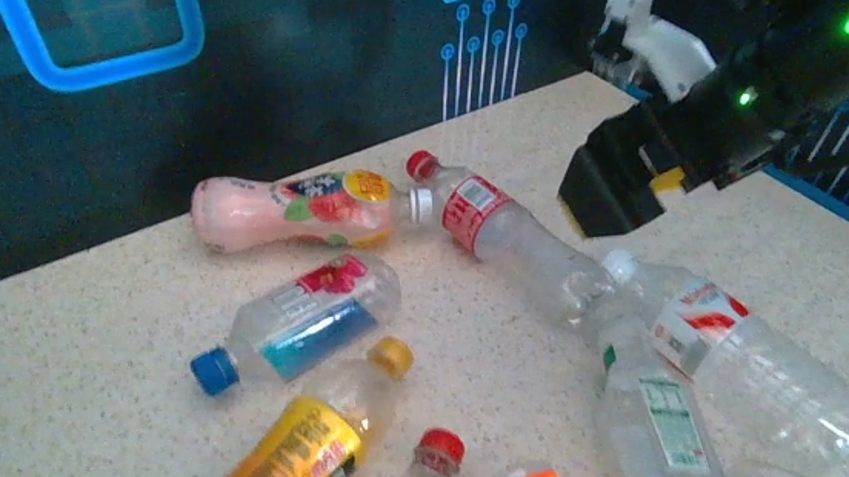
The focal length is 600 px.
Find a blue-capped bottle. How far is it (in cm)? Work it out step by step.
Pixel: (286, 330)
Opposite edges: (196, 379), (396, 275)
Apparent size = √((396 - 196)² + (379 - 275)²) = 225 px
Real size ≈ 16.3 cm
Distance from the camera = focal length · real size / apparent size = 600 · 16.3 / 225 = 43.5 cm
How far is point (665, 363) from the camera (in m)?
0.449
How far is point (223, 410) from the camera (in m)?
0.437
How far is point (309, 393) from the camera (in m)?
0.384
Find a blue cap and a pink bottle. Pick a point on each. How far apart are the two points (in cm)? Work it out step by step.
Blue cap: pixel (216, 371), depth ≈ 41.3 cm
Pink bottle: pixel (342, 210), depth ≈ 51.4 cm
Difference across the image ≈ 14.4 cm
Depth difference = 51.4 - 41.3 = 10.1 cm
Total distance = √(difference across the image² + depth difference²) = √(14.4² + 10.1²) = 17.6 cm
